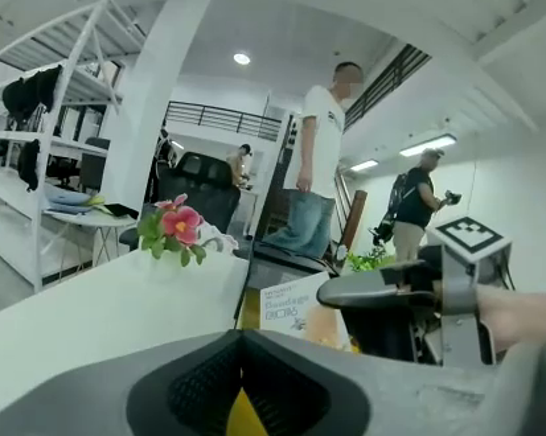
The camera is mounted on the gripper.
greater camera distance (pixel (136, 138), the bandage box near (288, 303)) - pixel (136, 138)
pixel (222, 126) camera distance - 665.5 cm
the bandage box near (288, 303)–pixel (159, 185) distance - 112.2 cm
